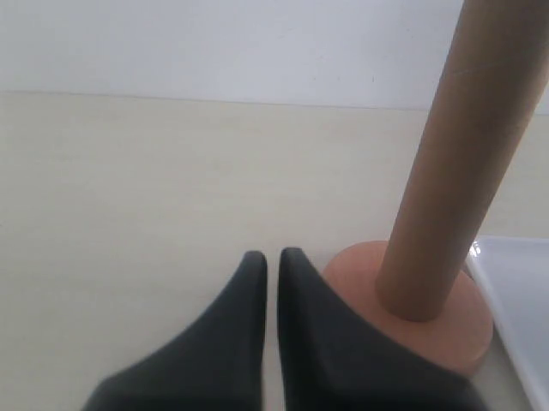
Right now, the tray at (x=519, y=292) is 31.5 centimeters from the gripper tips.
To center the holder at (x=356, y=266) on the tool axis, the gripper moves 6.6 centimeters to the right and 10.9 centimeters down.
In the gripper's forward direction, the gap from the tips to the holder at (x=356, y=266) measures 19.7 centimeters.
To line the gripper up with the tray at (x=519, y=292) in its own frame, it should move 20.3 centimeters to the right and 13.5 centimeters down.
